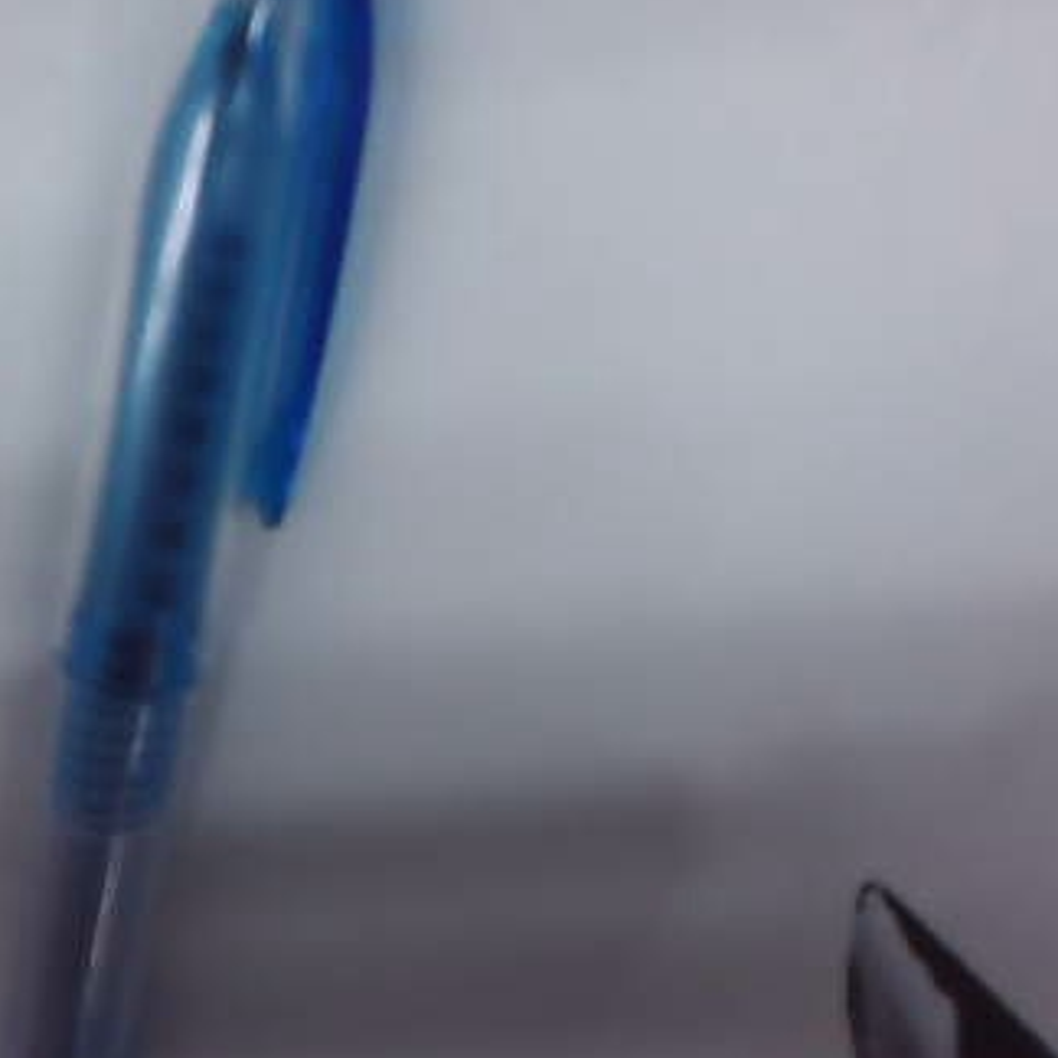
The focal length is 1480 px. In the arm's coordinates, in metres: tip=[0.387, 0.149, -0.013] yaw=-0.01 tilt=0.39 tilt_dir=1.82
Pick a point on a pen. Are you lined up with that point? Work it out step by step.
Pen: pixel (158, 635)
Where the gripper would land: (352, 689)
Gap right in the image ~ -0.015 m
Gap up in the image ~ 0.008 m
Image right, in the arm's axes = (cos(yaw), sin(yaw)) = (cos(-0.01), sin(-0.01)) = (1.000, -0.010)
Image up, in the arm's axes = (-sin(yaw), cos(yaw)) = (0.010, 1.000)
Move = gap right * image right + gap up * image up = -0.015 * (1.000, -0.010) + 0.008 * (0.010, 1.000) = (-0.015, 0.008) m
New position = tip + move = (0.387, 0.149) + (-0.015, 0.008) = (0.372, 0.157) m
Distance to move = sqrt((-0.015)**2 + 0.008**2) = 0.017 m
Lined up (within 0.02 m)? 0.017 < 0.02, so yes
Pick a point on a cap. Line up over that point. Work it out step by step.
Cap: pixel (269, 112)
Where the gripper would land: (352, 689)
Gap right in the image ~ -0.004 m
Gap up in the image ~ 0.050 m
Image right, in the arm's axes = (cos(yaw), sin(yaw)) = (cos(-0.01), sin(-0.01)) = (1.000, -0.010)
Image up, in the arm's axes = (-sin(yaw), cos(yaw)) = (0.010, 1.000)
Move = gap right * image right + gap up * image up = -0.004 * (1.000, -0.010) + 0.050 * (0.010, 1.000) = (-0.004, 0.050) m
New position = tip + move = (0.387, 0.149) + (-0.004, 0.050) = (0.383, 0.199) m
Distance to move = sqrt((-0.004)**2 + 0.050**2) = 0.050 m
Lined up before the move (within 0.02 m)? 0.050 >= 0.02, so no
